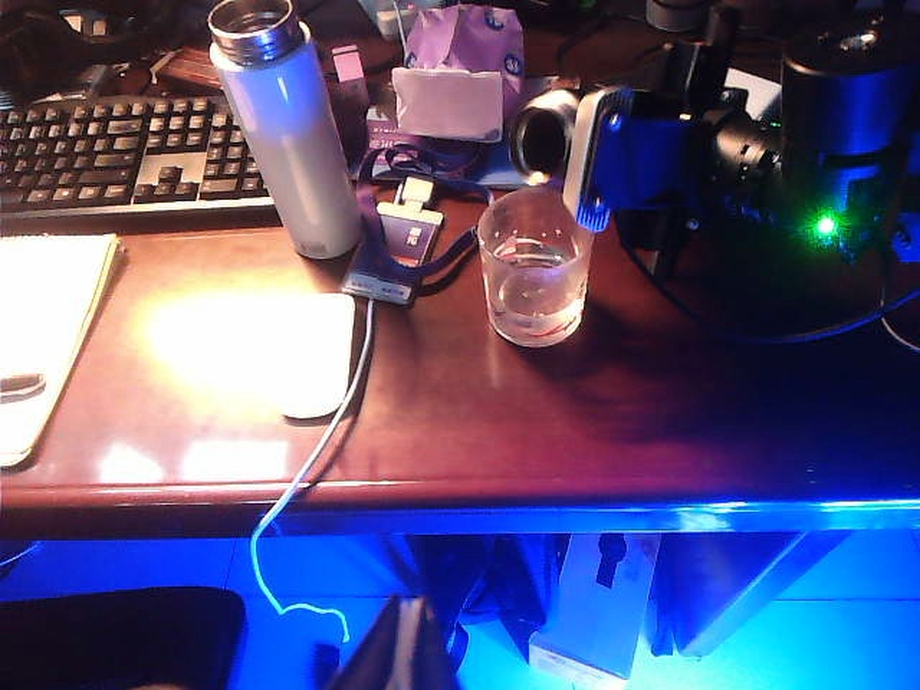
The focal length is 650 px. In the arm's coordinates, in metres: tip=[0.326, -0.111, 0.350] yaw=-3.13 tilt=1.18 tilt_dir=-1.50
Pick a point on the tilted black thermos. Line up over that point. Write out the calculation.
Tilted black thermos: pixel (545, 137)
Going straight down, the gripper lands: below the image
Error right in the image ≈ 0.031 m
Error up in the image ≈ 0.318 m
Image right, in the arm's axes = (cos(yaw), sin(yaw)) = (cos(-3.13), sin(-3.13)) = (-1.000, -0.012)
Image up, in the arm's axes = (-sin(yaw), cos(yaw)) = (0.012, -1.000)
Move = error right × image right + error up × image up = 0.031 × (-1.000, -0.012) + 0.318 × (0.012, -1.000) = (-0.027, -0.318) m
New position = tip + move = (0.326, -0.111) + (-0.027, -0.318) = (0.299, -0.429) m
Distance to move = √((-0.027)² + (-0.318)²) = 0.319 m
Lined up before moving (within 0.02 m)? 0.319 ≥ 0.02, so no
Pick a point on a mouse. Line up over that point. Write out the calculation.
Mouse: pixel (318, 355)
Going straight down, the gripper lands: below the image
Error right in the image ≈ -0.148 m
Error up in the image ≈ 0.270 m
Image right, in the arm's axes = (cos(yaw), sin(yaw)) = (cos(-3.13), sin(-3.13)) = (-1.000, -0.012)
Image up, in the arm's axes = (-sin(yaw), cos(yaw)) = (0.012, -1.000)
Move = error right × image right + error up × image up = -0.148 × (-1.000, -0.012) + 0.270 × (0.012, -1.000) = (0.151, -0.268) m
New position = tip + move = (0.326, -0.111) + (0.151, -0.268) = (0.477, -0.379) m
Distance to move = √(0.151² + (-0.268)²) = 0.308 m
Lined up before moving (within 0.02 m)? 0.308 ≥ 0.02, so no
